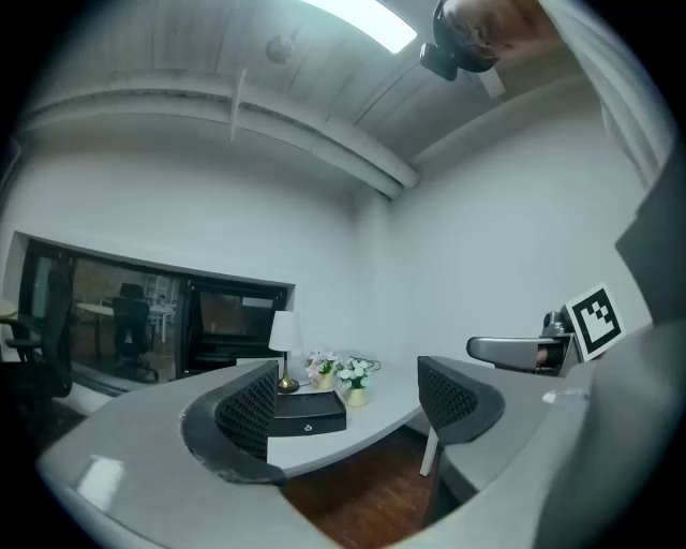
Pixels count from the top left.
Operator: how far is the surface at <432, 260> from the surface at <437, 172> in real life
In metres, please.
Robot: Roughly 0.804 m.
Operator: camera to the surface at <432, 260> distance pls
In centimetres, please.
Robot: Roughly 120.1 cm.
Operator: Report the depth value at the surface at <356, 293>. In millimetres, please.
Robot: It's 1585 mm away.
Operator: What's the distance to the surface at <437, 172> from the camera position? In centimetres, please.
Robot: Maybe 117.6 cm.
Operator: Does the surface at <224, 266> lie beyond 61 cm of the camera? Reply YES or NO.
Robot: YES
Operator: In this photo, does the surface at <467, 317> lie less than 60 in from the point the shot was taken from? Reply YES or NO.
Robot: YES
